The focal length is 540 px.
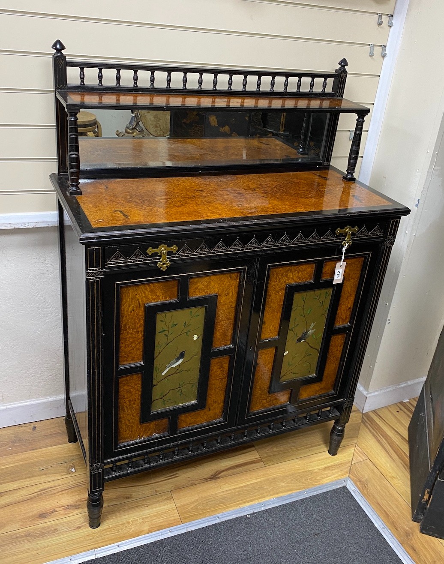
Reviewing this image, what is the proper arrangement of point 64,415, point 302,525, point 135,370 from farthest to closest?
point 64,415, point 302,525, point 135,370

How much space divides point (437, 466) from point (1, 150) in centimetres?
189

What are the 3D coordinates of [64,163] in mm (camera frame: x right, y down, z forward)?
(-539, -407, 1848)

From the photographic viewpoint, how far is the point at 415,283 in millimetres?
2400

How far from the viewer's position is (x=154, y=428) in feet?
6.15

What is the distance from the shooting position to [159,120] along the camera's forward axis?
1914 mm

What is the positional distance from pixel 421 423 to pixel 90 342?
4.85 ft

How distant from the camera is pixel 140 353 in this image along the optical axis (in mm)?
1706

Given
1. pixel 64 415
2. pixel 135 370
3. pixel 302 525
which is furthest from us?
pixel 64 415

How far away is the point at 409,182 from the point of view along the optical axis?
223cm

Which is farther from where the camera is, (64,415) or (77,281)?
(64,415)

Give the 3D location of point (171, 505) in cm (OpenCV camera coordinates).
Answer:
(-19, 86, 207)

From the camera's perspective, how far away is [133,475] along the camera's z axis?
2.16 meters

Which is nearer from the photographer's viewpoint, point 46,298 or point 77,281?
point 77,281

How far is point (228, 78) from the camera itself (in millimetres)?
2012

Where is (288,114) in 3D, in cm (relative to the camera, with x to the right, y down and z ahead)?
(26, -65, 210)

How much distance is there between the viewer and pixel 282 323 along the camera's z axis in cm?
190

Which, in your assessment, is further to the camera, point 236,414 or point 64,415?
point 64,415

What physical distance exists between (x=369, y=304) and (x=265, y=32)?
1081 mm

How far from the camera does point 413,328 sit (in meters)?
2.53

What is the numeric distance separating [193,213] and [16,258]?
828 mm

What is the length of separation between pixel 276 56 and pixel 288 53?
0.17ft

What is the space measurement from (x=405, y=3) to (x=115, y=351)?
174 cm
